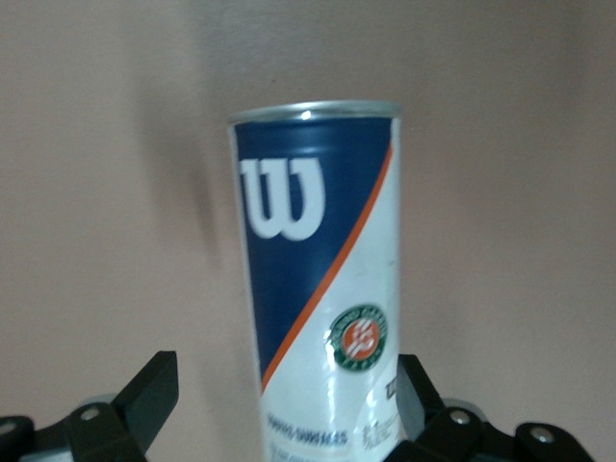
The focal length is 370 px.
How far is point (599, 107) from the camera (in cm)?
20.4
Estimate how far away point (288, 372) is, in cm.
15.7
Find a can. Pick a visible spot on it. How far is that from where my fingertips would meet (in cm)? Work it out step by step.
Where the fingertips would meet: pixel (287, 376), depth ≈ 16.4 cm
Can: pixel (318, 164), depth ≈ 13.3 cm
Ahead = object depth - fingertip depth = 13.3 - 16.4 = -3.1 cm
Right of the fingertips ≈ 1.3 cm
Down from the fingertips ≈ -8.7 cm
Total distance = sqrt(ahead^2 + right^2 + down^2) = sqrt((-3.1)^2 + 1.3^2 + (-8.7)^2) = 9.3 cm
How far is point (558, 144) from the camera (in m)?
0.208
